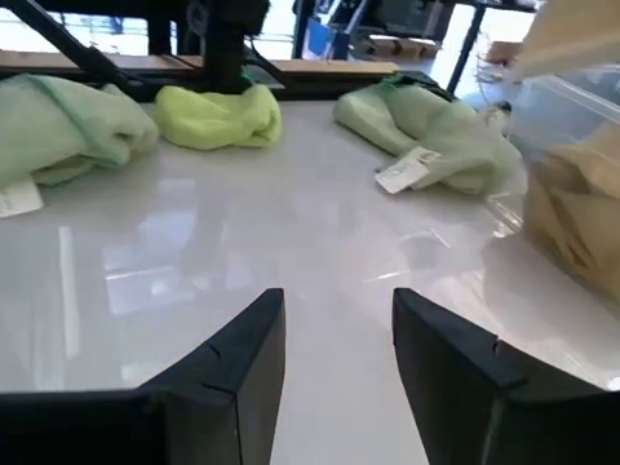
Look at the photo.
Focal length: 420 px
### Which side of the frame should the arm head for if it wants to touch the bright green towel at column 208, row 122: right or left? Answer in JSON.
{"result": "left"}

### Should a rope on the light green towel at column 44, row 128 be pulled leftwards to centre it in the frame? Answer in JSON.
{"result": "no"}

### Is the bright green towel at column 208, row 122 less or more of a hazard to an arm working on the left side of the view than to one on the right? Answer in JSON.
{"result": "more"}

### Assuming grippers parked at each side edge of the image and the closer one picks things up, will the left gripper pick up the light green towel at column 44, row 128? Answer in JSON.
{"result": "yes"}

